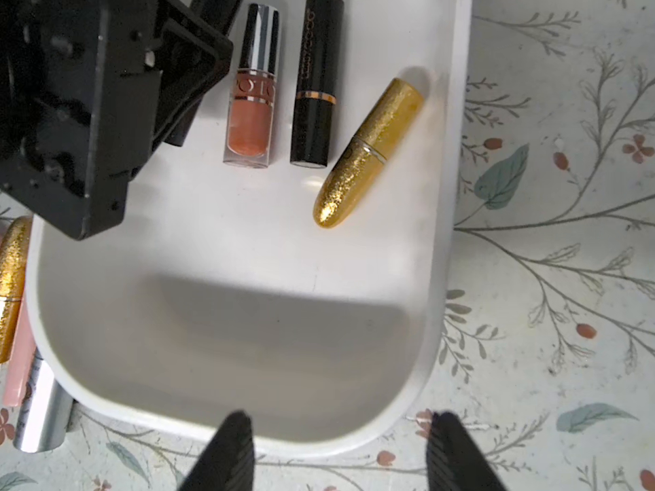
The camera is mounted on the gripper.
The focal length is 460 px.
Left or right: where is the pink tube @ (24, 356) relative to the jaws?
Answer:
left
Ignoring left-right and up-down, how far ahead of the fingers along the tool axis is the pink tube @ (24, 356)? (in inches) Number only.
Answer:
4.5
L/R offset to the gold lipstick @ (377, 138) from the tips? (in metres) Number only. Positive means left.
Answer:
-0.013
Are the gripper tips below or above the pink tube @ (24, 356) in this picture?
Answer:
below
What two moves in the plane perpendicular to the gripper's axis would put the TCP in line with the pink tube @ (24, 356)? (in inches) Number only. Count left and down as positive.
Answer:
6.8, 3.9
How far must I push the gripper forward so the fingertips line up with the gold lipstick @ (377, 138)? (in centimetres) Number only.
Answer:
13.9
